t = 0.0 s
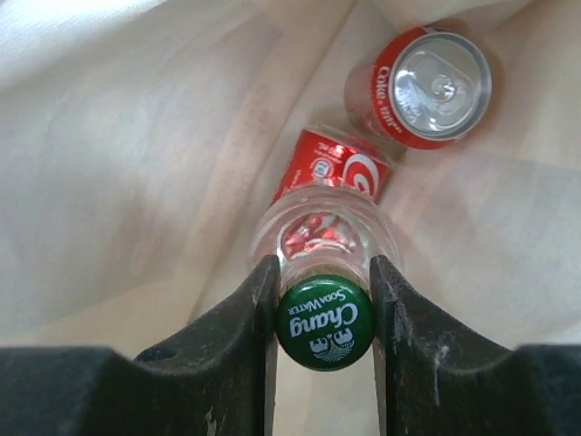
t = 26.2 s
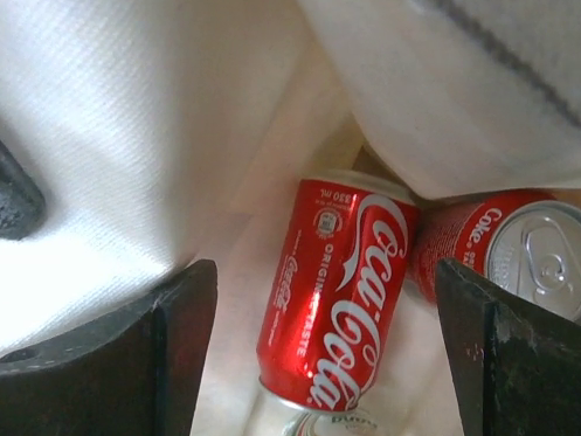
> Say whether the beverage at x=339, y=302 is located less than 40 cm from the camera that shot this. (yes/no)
Yes
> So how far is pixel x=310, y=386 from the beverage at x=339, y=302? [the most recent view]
~4 cm
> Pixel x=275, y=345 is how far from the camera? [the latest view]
It's roughly 22 cm from the lens.
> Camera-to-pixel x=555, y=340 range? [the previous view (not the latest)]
Looks like 15 cm.
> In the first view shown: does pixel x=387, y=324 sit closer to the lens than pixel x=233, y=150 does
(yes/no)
Yes
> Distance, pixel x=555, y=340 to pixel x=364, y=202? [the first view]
Roughly 9 cm in a straight line.
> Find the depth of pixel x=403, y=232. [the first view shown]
30 cm, roughly.
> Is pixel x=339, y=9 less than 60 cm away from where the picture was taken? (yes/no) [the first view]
Yes
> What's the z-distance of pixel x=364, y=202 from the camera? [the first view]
Maybe 18 cm.
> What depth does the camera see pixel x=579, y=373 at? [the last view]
Roughly 6 cm from the viewpoint.
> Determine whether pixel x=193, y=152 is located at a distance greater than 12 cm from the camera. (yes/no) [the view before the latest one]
Yes
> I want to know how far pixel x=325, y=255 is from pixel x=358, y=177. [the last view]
I'd say 4 cm.
